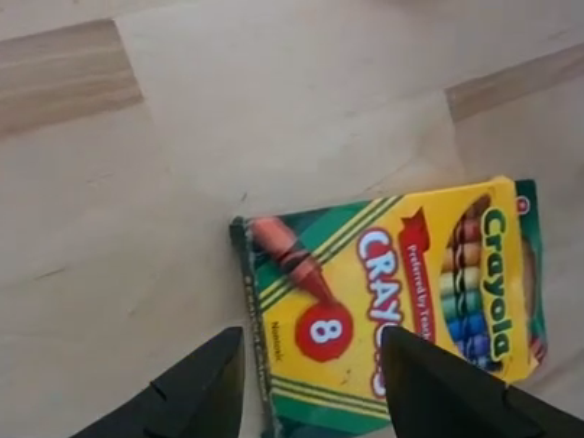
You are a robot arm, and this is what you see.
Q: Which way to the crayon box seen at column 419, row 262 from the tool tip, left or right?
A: From what I can see, right.
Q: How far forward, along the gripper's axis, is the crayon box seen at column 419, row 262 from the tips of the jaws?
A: 3.9 cm in the pointing direction.
